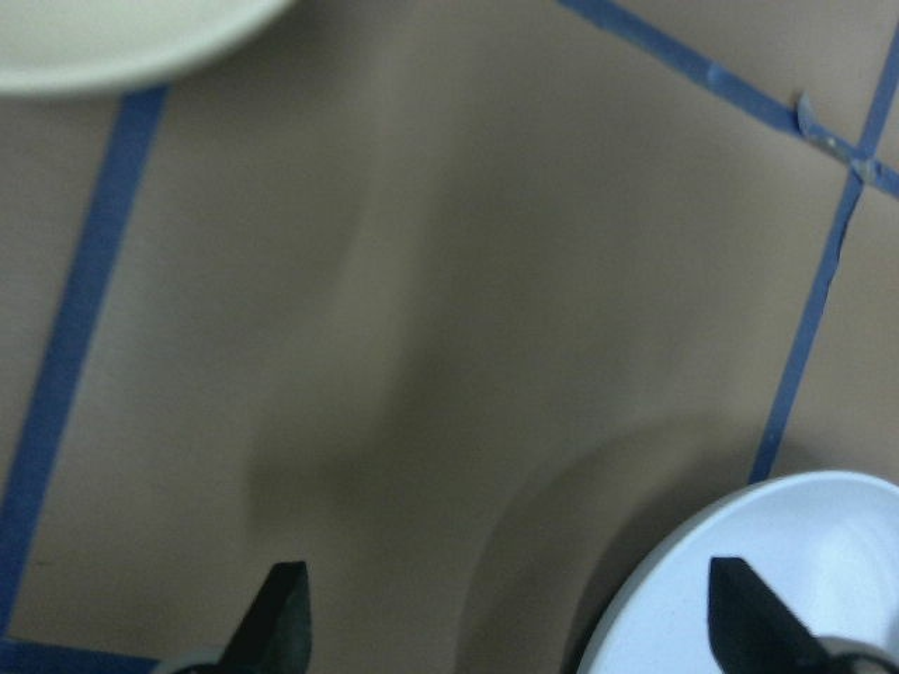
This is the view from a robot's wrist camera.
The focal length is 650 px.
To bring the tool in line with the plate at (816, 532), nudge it right.
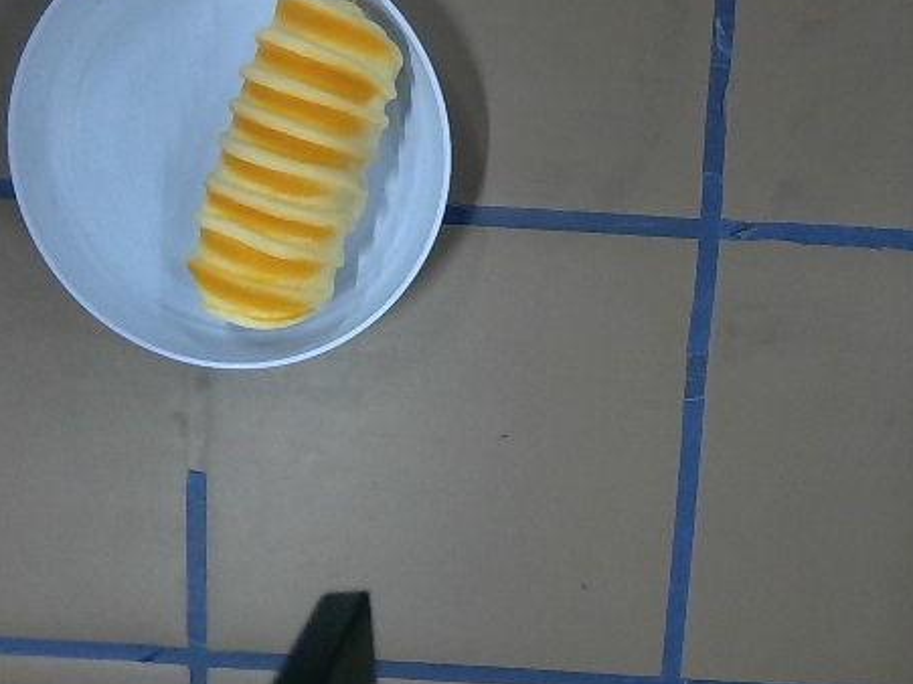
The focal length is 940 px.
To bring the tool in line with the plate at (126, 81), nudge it left.
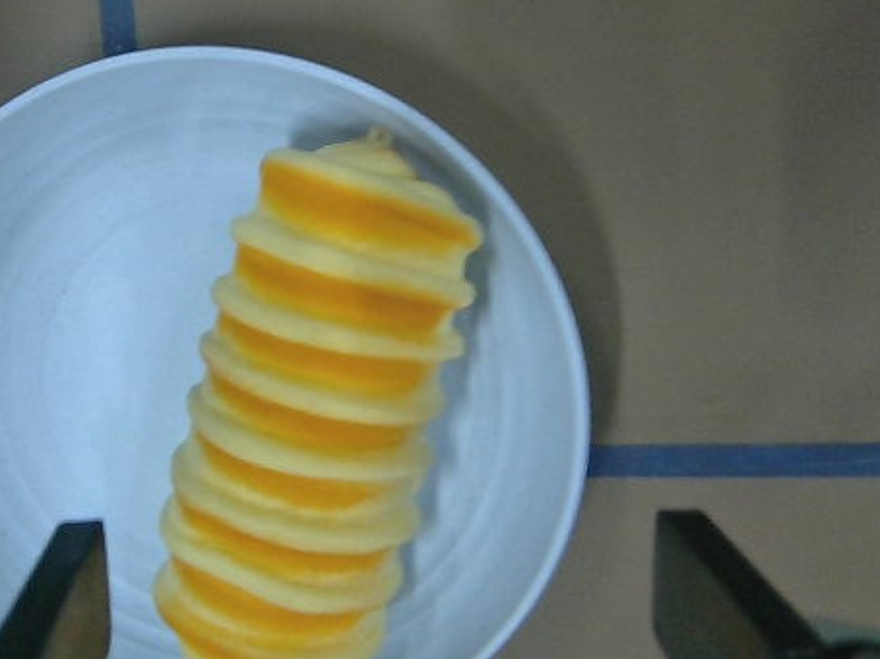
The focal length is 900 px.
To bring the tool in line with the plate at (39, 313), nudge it left.
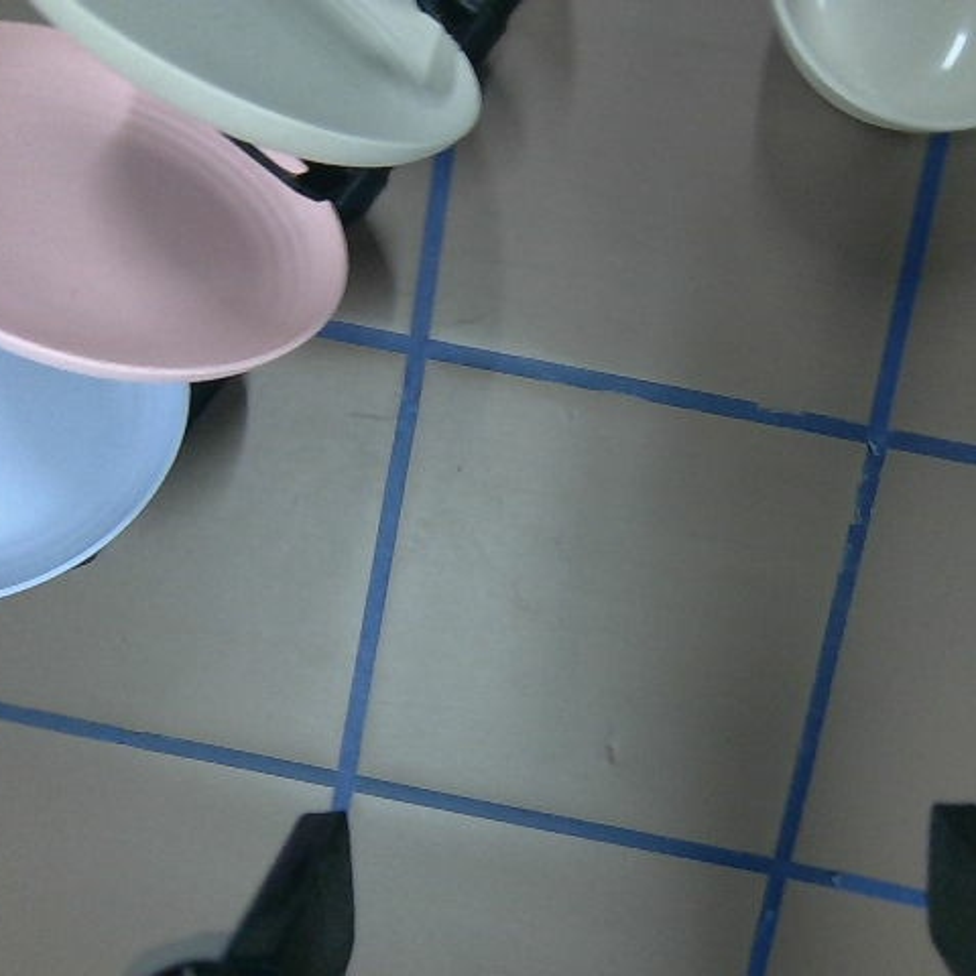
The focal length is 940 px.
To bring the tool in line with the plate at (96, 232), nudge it left.
